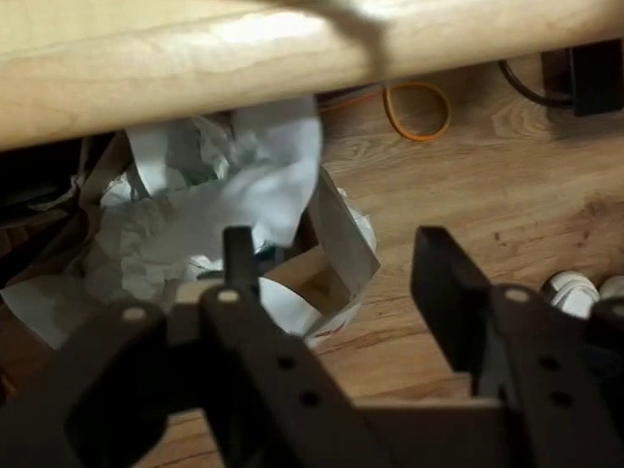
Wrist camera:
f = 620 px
Depth to the wooden table at 88,88, please. Use inches. Tell me briefly.
About 7.0in.
Depth to the surface at 353,463, please. Use inches. Tell me briefly.
About 3.0in.
Depth to the surface at 566,274, please. Use inches. Tell me briefly.
About 43.4in.
Depth to the surface at 516,167, please. Use inches. Tell me briefly.
About 42.5in.
Depth to the surface at 82,68, please. Use inches. Tell me briefly.
About 6.9in.
Depth to the surface at 1,64, please. Use inches. Tell me briefly.
About 6.7in.
Find the depth of the surface at 82,13. Use inches. Tell me briefly.
It's 6.9in away.
Find the distance between the surface at 169,80 and the camera. Use inches. Tell me briefly.
7.2in or so.
